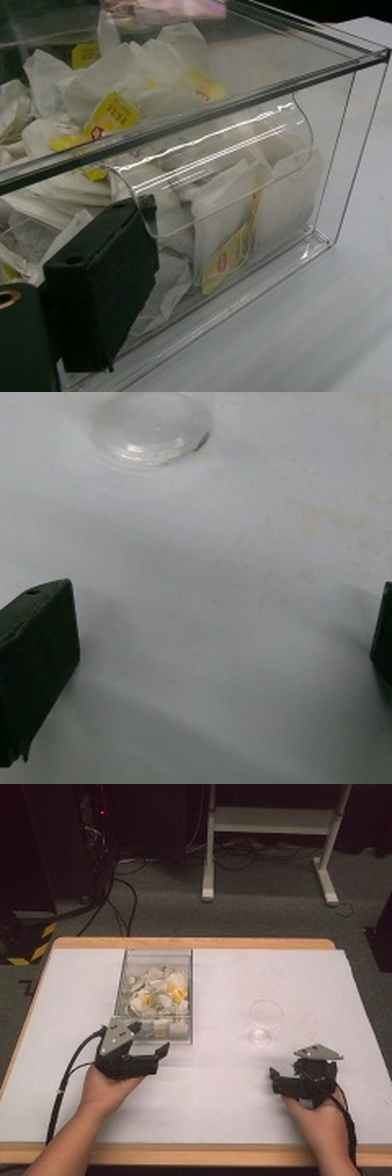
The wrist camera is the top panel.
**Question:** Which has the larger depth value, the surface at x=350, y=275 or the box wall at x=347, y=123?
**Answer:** surface at x=350, y=275

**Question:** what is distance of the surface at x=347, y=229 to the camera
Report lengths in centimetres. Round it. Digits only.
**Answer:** 21

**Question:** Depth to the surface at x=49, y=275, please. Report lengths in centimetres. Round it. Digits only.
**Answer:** 7

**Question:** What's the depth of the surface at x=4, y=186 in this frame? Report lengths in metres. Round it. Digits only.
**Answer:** 0.08

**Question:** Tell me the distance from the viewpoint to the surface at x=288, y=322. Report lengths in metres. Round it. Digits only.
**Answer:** 0.17

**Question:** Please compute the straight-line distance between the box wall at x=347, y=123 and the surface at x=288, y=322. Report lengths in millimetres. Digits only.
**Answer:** 97

